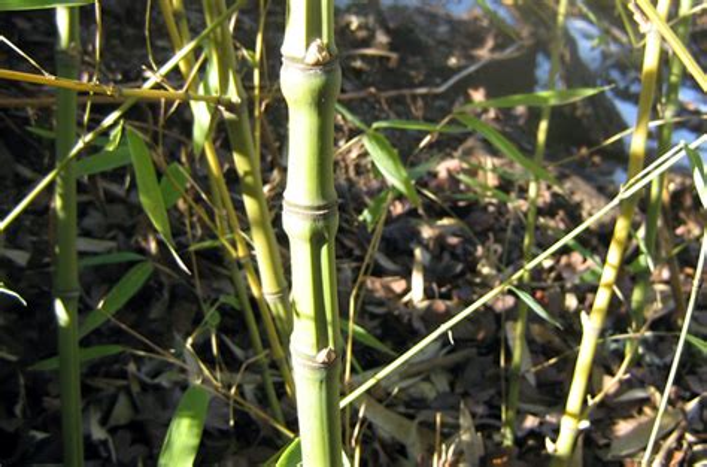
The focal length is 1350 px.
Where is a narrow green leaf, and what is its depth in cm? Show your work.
Position in the image: (537, 99)
Endpoints: (463, 106), (610, 87)
Span in pixels = √((610 - 463)² + (106 - 87)²) = 148 px
True span ≈ 10.5 cm
Distance = focal length × true span / span in pixels = 1350 × 10.5 / 148 = 95.8 cm
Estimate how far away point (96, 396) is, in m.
1.124
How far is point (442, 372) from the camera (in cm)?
124.9
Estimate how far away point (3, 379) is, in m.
1.089
